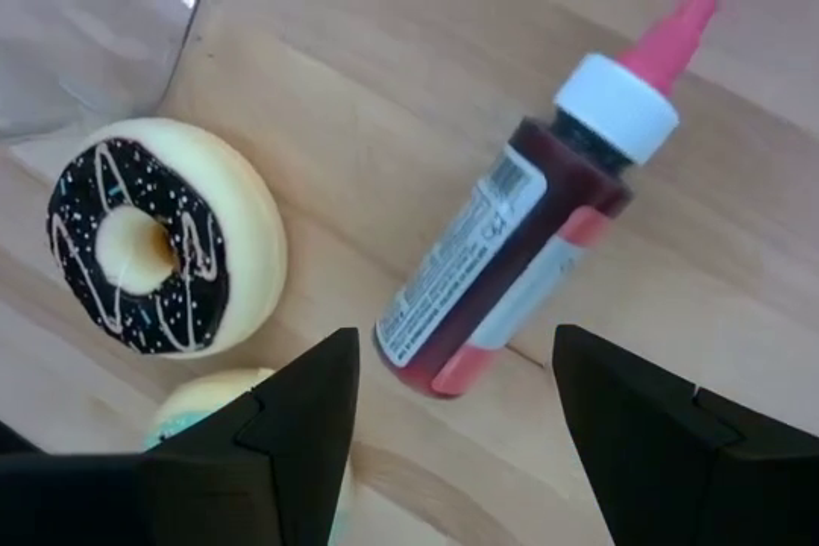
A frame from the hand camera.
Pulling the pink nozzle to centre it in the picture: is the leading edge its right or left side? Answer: Left
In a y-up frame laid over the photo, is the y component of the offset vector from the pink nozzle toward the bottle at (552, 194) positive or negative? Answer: Negative
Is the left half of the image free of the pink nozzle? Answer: Yes
